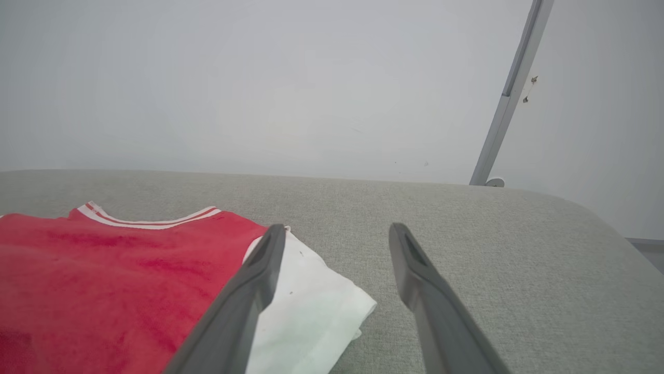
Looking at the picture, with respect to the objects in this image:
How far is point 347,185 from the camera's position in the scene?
1.215ft

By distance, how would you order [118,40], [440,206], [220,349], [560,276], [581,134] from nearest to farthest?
1. [220,349]
2. [560,276]
3. [440,206]
4. [118,40]
5. [581,134]

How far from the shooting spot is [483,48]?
16.11 inches

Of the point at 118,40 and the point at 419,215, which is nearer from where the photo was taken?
the point at 419,215

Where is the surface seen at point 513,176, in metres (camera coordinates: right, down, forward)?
(0.425, -0.025, 0.595)

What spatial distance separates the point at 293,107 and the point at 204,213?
0.271 metres

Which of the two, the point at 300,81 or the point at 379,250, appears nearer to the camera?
the point at 379,250

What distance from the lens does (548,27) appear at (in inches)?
16.70

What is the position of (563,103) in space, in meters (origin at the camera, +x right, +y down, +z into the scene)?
(0.463, -0.168, 0.498)

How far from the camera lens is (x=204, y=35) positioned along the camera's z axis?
1.389ft

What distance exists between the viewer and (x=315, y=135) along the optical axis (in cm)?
51.4

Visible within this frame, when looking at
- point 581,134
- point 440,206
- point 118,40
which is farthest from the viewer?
point 581,134

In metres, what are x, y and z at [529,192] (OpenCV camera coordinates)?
(0.299, 0.008, 0.383)

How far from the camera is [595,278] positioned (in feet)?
0.791

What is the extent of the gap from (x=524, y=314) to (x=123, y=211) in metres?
0.443

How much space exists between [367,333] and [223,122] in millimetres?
465

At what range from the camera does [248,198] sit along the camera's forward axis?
1.104ft

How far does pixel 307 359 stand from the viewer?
15.0 centimetres

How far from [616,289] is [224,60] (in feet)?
1.963

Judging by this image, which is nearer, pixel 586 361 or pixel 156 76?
pixel 586 361

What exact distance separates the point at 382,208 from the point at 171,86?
452mm

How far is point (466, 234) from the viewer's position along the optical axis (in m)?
0.288

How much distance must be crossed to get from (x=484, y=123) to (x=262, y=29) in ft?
1.405
